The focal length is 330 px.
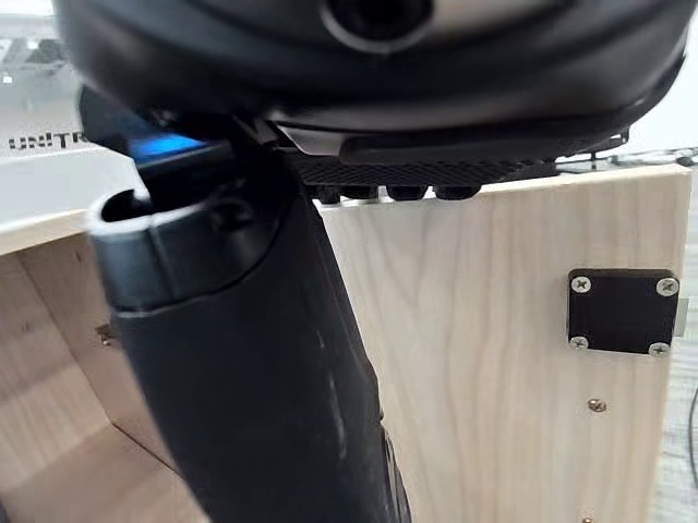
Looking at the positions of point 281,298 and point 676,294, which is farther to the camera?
point 676,294

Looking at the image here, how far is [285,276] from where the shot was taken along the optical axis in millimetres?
56

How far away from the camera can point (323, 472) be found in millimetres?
67

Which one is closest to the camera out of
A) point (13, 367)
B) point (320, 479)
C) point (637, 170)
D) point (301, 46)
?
point (301, 46)

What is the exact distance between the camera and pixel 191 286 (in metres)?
0.052

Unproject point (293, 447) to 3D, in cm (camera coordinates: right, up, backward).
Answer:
(-1.2, -3.5, -6.4)

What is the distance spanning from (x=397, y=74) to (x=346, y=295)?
0.146 feet

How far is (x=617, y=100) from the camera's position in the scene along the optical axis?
4.9cm

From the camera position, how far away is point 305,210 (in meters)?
0.060

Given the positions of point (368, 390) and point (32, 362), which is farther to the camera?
point (32, 362)

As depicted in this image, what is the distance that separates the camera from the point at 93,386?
50.4 cm

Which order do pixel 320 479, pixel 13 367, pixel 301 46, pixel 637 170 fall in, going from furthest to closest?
pixel 13 367 > pixel 637 170 > pixel 320 479 > pixel 301 46

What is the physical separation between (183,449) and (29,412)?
24.10 inches

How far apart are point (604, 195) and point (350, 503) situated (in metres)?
0.144

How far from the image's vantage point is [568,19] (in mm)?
36

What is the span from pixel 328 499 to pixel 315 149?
0.071 metres

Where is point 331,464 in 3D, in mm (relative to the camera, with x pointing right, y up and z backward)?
(-5, -40, -68)

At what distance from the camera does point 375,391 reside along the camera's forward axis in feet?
0.259

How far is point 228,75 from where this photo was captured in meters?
0.048

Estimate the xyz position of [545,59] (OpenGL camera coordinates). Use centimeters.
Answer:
(2.4, 2.6, -4.1)

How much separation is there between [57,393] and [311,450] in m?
0.622

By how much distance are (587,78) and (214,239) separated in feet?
0.188

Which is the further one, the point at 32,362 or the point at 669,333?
the point at 32,362
